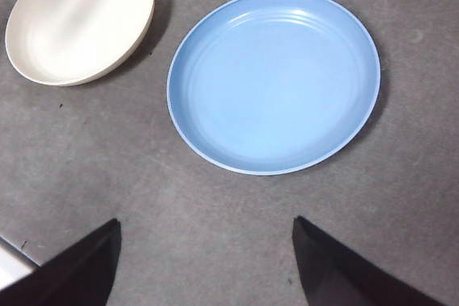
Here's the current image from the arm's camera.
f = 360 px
horizontal and vertical gripper correction for the white plate at (80, 15): Left: 16.1 centimetres and up: 5.3 centimetres
blue plate pixel: (274, 81)
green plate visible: NO
